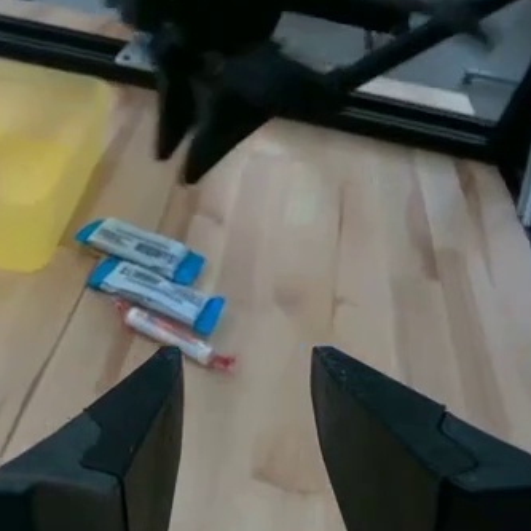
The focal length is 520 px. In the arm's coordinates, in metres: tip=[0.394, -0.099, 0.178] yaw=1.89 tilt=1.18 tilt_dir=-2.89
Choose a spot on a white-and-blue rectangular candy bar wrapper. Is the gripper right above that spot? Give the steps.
White-and-blue rectangular candy bar wrapper: at (118, 278)
Going straight down, the gripper lands: below the picture
Offset right in the picture ≈ -0.041 m
Offset up in the picture ≈ 0.196 m
Picture right, in the arm's axes = (cos(yaw), sin(yaw)) = (cos(1.89), sin(1.89)) = (-0.314, 0.949)
Picture up, in the arm's axes = (-sin(yaw), cos(yaw)) = (-0.949, -0.314)
Move = offset right * picture right + offset up * picture up = -0.041 * (-0.314, 0.949) + 0.196 * (-0.949, -0.314) = (-0.173, -0.100) m
Goal = tip + move = (0.394, -0.099) + (-0.173, -0.100) = (0.221, -0.199) m
Length of the move = sqrt((-0.173)^2 + (-0.100)^2) = 0.200 m
Lined up (within 0.02 m)? 0.200 >= 0.02, so no
